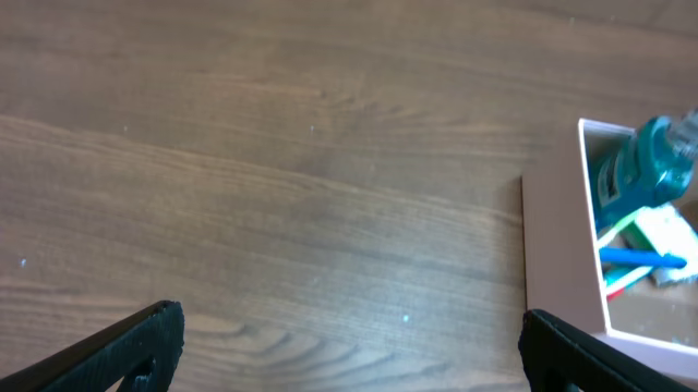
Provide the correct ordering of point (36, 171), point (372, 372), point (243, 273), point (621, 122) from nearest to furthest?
point (372, 372), point (243, 273), point (36, 171), point (621, 122)

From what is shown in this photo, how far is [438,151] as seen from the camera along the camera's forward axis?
1.359ft

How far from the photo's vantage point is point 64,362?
0.199ft

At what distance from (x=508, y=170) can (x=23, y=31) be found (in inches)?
24.76

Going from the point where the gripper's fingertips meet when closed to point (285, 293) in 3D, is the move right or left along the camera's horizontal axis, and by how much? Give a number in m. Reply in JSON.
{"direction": "left", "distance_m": 0.059}

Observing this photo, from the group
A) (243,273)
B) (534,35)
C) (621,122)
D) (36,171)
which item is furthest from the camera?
(534,35)

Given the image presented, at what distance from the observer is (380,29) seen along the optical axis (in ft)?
1.653

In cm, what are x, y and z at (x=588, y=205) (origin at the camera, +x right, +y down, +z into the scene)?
(18.6, 0.6, 27.5)

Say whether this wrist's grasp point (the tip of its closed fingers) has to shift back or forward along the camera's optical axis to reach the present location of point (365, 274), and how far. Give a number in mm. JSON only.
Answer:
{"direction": "forward", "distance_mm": 247}

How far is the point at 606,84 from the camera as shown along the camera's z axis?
489 mm

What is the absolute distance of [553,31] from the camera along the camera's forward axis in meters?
0.534

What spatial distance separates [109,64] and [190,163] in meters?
0.189

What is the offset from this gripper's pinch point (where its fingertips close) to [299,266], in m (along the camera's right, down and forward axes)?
(-0.048, 0.033, 0.245)

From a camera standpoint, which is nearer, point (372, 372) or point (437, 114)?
point (372, 372)

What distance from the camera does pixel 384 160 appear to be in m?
0.402

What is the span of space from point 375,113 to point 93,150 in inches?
12.50

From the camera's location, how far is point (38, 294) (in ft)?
1.016

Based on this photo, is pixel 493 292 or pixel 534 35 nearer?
pixel 493 292

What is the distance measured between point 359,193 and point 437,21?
0.317m

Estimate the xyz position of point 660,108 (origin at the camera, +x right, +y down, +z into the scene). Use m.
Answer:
(0.422, -0.121, 0.476)

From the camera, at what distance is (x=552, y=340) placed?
0.081m

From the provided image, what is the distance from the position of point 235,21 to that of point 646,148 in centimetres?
49.2

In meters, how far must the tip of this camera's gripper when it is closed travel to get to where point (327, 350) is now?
0.237

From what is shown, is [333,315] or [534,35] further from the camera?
[534,35]

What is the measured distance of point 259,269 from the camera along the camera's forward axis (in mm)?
336

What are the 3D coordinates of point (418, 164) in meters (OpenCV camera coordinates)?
(0.078, -0.037, 0.404)

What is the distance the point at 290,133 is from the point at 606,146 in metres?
0.322
